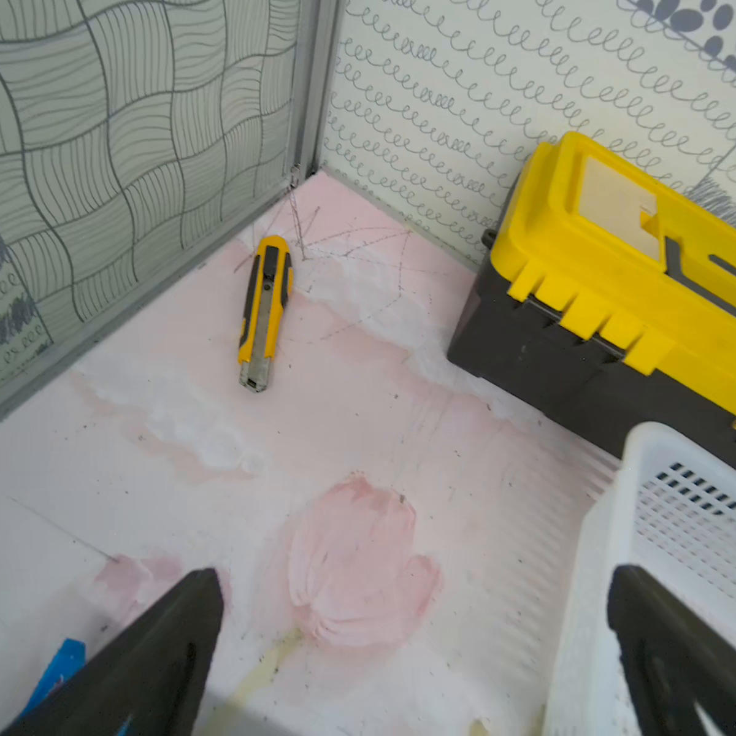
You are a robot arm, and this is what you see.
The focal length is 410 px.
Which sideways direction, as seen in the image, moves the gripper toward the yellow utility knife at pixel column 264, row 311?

left

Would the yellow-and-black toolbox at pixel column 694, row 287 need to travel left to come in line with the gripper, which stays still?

yes

